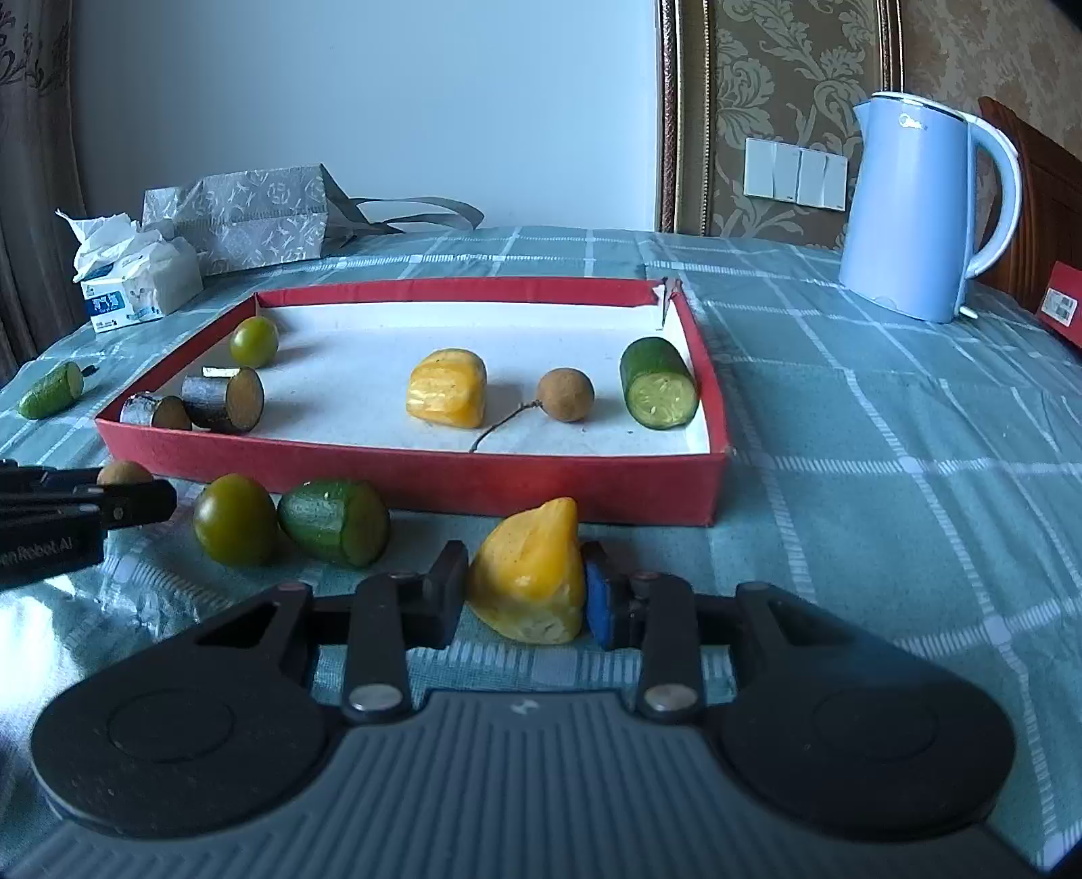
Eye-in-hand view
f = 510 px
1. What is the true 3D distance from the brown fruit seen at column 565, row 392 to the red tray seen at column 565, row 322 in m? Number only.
0.113
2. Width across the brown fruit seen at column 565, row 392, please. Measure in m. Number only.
0.027
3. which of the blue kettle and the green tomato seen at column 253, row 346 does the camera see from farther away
blue kettle
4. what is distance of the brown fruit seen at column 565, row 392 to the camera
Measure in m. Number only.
0.234
